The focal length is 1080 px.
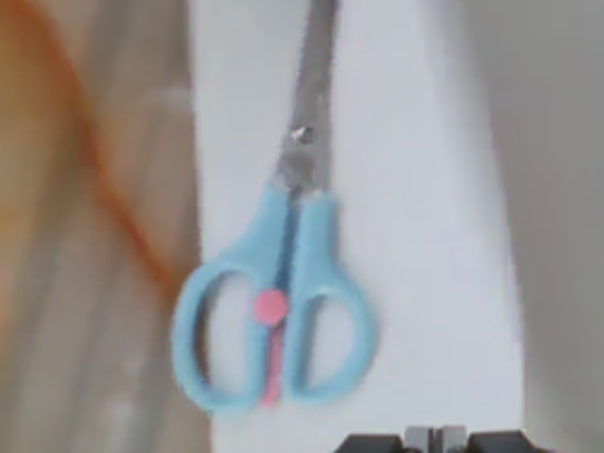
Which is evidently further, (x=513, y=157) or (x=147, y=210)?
(x=513, y=157)

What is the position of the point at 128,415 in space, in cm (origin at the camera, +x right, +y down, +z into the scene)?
(-4.7, 5.2, 31.9)

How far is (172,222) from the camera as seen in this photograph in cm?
32.5

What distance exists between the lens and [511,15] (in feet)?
1.15

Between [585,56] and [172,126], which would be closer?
[172,126]

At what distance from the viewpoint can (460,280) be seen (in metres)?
0.34

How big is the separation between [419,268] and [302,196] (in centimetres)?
4.3

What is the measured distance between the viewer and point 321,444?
12.82 inches

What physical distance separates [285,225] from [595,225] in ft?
0.34

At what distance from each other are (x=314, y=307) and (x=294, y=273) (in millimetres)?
12

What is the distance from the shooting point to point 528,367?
0.34 metres

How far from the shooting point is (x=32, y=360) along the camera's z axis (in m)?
0.32

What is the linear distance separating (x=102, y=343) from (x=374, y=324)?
78 millimetres

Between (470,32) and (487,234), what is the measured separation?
6.6 centimetres

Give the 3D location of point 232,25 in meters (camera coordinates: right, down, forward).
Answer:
(-0.021, -0.061, 0.332)

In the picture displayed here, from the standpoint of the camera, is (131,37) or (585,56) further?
(585,56)

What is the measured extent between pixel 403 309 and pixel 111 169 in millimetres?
96

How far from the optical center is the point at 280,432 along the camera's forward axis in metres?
0.33

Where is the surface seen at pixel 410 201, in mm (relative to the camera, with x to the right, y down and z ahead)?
(34, -8, 339)

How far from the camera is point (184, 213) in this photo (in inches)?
12.83

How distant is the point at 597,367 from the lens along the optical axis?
34.8 centimetres
